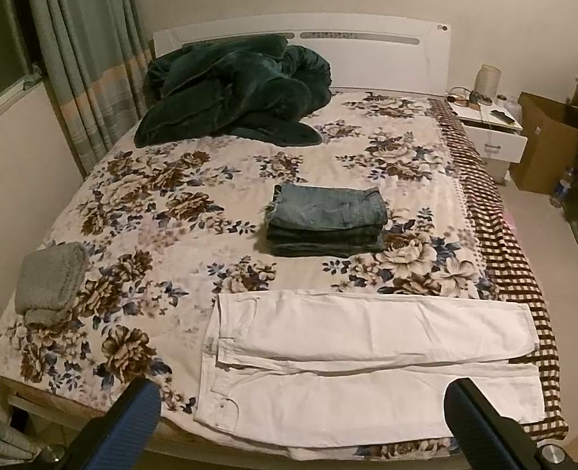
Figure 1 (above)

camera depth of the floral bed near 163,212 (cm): 116.3
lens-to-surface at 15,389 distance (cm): 76.3
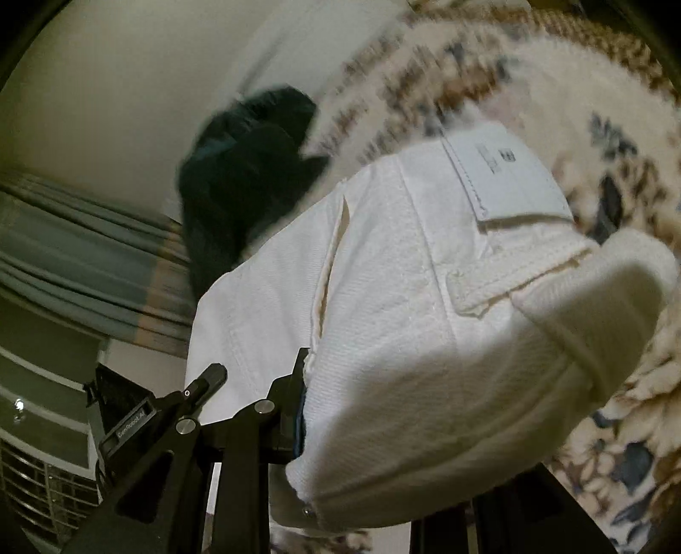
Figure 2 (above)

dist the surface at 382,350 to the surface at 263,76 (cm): 201.8
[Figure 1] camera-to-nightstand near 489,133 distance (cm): 170.4
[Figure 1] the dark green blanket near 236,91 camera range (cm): 141.7
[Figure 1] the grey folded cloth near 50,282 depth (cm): 89.0
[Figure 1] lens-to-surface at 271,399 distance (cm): 71.9
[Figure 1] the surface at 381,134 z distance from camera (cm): 149.4
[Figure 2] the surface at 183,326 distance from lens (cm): 183.5
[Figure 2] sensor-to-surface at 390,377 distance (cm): 8.9
